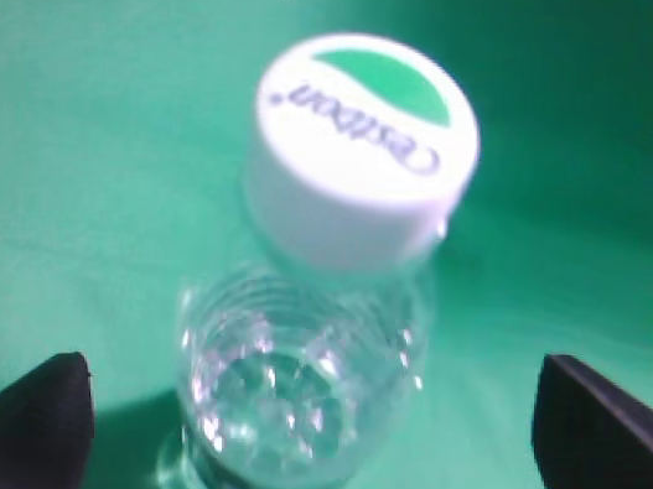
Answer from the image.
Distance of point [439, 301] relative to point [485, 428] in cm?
Roughly 6.0 cm.
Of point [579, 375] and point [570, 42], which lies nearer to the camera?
Point [579, 375].
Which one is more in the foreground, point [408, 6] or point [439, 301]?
Point [439, 301].
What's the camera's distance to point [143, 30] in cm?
Roughly 36.5 cm.
